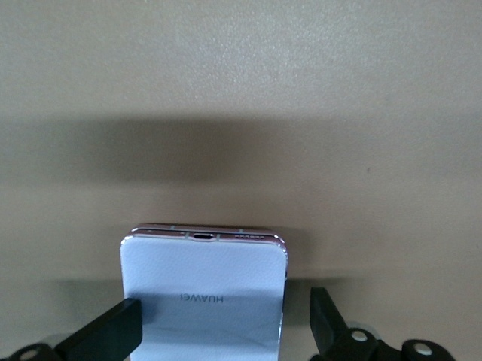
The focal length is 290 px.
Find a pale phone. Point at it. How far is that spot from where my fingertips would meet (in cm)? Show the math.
Where the fingertips would meet: at (225, 293), depth: about 16.4 cm
Pale phone: at (208, 283), depth: about 12.9 cm
Forward = object depth - fingertip depth = 12.9 - 16.4 = -3.5 cm
Right of the fingertips: about -0.5 cm
Down from the fingertips: about -1.8 cm
Straight-line distance = sqrt(forward^2 + right^2 + down^2) = sqrt((-3.5)^2 + (-0.5)^2 + (-1.8)^2) = 4.0 cm
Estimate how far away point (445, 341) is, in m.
0.159
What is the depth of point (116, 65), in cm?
11.7
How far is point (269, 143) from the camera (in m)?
0.127
